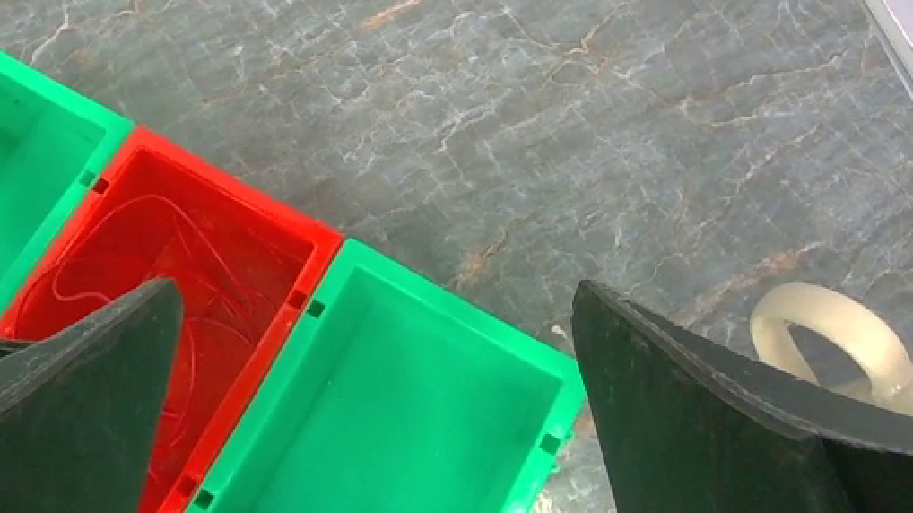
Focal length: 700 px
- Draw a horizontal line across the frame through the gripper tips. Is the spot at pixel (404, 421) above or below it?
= Below.
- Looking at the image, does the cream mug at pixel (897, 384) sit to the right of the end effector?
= Yes.
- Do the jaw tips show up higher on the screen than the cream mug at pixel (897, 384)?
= Yes.
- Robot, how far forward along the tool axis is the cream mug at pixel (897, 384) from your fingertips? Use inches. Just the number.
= 0.9
